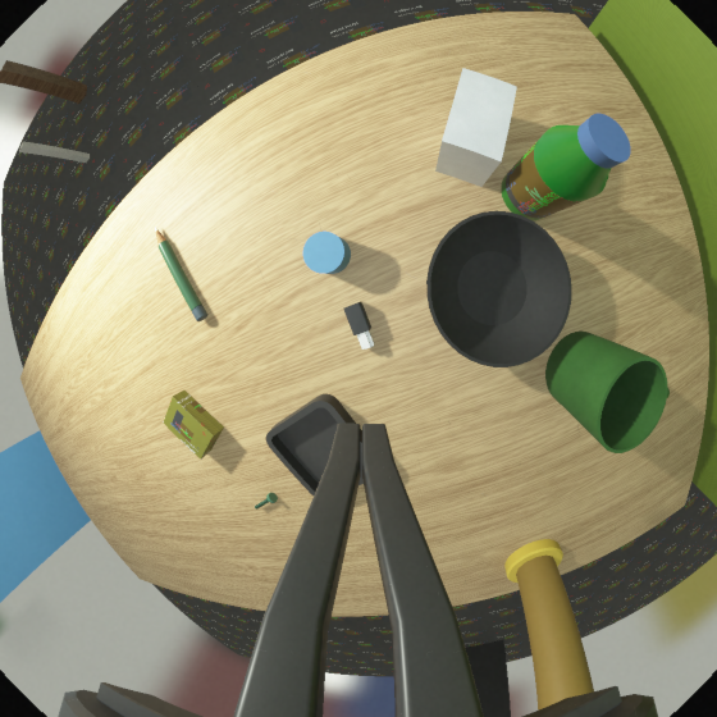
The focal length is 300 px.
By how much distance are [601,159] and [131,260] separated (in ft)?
1.584

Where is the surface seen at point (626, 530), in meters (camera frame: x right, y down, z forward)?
(0.440, 0.282, 0.280)

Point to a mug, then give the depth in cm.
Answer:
[590, 379], 17.4 cm

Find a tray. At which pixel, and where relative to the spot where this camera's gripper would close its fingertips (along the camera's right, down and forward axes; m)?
(310, 439), offset (-0.054, 0.056, 0.185)

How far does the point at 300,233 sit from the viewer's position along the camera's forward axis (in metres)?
0.259

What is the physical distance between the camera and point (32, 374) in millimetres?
455

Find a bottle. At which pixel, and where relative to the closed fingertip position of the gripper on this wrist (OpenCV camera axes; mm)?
(565,167), offset (120, -146, -10)

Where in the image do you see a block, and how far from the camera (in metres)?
(476, 128), 0.154 metres

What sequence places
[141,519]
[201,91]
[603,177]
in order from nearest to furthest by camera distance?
[603,177]
[141,519]
[201,91]

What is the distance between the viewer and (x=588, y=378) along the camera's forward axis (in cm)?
17.7

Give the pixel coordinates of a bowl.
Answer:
(498, 288)

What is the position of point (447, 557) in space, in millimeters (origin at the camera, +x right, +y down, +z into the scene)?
(124, 278, 335)

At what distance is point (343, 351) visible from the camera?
28.2 centimetres

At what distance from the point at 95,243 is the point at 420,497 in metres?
0.592

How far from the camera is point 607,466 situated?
0.861 feet

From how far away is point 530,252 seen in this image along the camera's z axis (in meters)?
0.214

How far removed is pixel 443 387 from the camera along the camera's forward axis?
0.275 metres

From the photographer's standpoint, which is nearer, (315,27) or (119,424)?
(119,424)

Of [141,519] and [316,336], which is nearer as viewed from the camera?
[316,336]

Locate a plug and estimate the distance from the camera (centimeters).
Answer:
(360,324), 25.9 centimeters

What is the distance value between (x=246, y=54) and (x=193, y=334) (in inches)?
68.91

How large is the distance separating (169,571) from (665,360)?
1.082 meters

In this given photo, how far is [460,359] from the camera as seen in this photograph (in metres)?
0.265
